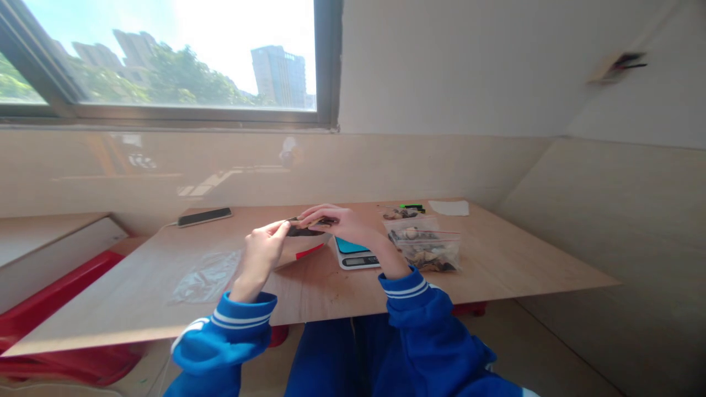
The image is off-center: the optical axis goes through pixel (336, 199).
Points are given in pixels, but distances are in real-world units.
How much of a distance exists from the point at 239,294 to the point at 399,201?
2.544 ft

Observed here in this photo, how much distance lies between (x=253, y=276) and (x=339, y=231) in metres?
0.14

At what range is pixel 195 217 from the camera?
0.64 m

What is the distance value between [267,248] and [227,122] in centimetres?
95.9

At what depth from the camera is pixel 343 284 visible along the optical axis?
0.41m

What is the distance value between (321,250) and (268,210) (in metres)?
0.33

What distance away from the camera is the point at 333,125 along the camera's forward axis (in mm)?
581

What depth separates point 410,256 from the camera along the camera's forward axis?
46.1 cm

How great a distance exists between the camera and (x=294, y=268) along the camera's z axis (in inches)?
17.87

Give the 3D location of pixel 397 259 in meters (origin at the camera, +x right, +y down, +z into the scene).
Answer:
(0.089, 0.117, 0.258)

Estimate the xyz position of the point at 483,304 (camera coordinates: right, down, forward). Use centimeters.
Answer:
(68.9, 65.9, 82.8)

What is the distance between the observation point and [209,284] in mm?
401

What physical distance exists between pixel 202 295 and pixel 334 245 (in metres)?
0.32

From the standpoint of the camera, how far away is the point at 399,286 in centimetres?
23.9

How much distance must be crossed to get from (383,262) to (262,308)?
0.579 feet

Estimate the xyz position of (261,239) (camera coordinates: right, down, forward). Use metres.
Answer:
(-0.113, 0.078, 0.262)

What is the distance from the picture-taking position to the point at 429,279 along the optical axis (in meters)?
0.43

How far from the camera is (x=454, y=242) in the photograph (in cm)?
48.9
